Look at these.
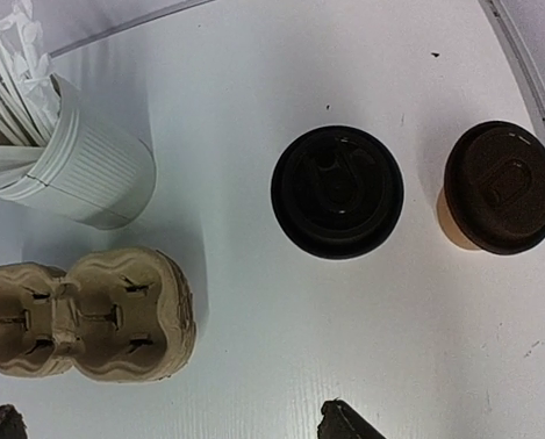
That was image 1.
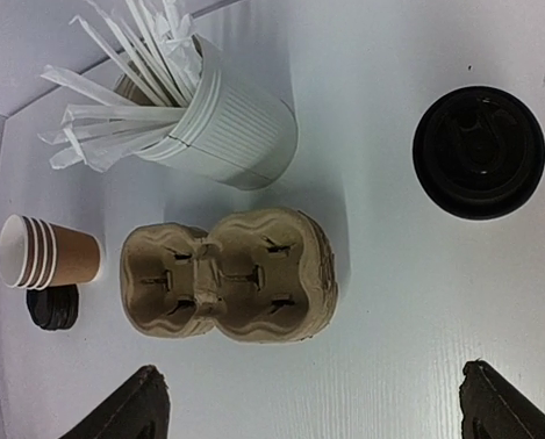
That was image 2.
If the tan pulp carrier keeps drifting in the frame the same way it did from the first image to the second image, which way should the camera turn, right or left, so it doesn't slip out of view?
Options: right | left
right

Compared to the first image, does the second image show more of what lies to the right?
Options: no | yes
no

